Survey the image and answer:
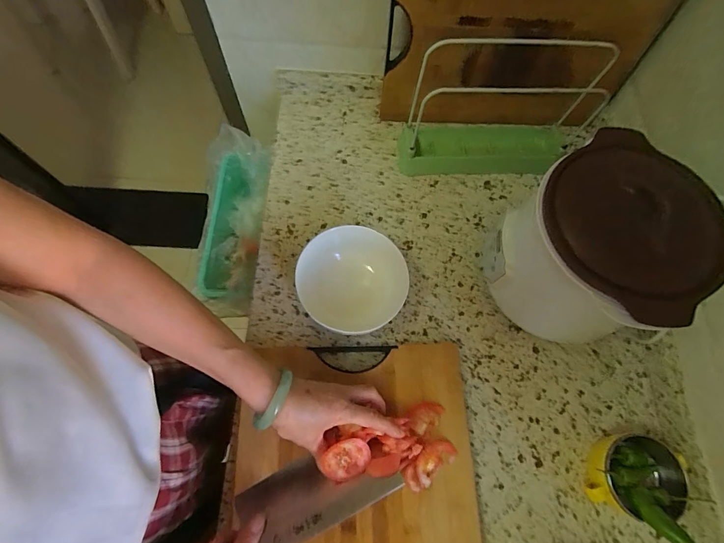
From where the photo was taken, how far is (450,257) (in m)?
0.587

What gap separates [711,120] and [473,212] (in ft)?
1.064

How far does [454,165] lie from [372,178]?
14.0 cm

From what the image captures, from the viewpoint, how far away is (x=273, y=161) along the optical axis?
633 mm

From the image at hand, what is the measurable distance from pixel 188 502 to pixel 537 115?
76.5cm

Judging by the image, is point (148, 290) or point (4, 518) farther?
point (148, 290)

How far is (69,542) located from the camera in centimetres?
23.2

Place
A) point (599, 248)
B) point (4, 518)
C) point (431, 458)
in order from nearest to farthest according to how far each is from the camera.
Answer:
point (4, 518)
point (599, 248)
point (431, 458)

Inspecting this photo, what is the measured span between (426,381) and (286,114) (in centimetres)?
52.1

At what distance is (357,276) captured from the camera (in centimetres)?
53.8

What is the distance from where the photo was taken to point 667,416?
1.634ft

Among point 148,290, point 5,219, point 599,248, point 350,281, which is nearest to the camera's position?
point 5,219

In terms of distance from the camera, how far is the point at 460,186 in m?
0.637

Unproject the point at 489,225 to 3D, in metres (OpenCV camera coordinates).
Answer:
(0.211, -0.077, 0.608)

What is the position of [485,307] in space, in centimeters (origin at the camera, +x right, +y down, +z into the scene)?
(18.7, 5.5, 55.8)

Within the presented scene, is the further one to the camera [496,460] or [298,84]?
[298,84]

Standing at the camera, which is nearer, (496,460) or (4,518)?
(4,518)

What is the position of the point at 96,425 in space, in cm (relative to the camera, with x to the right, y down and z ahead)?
(-18.7, 10.8, 25.9)

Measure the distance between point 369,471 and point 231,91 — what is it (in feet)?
2.276

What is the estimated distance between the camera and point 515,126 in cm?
67.4

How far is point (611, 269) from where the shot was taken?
365mm

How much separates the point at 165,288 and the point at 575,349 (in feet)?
1.785

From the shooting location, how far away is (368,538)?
426mm
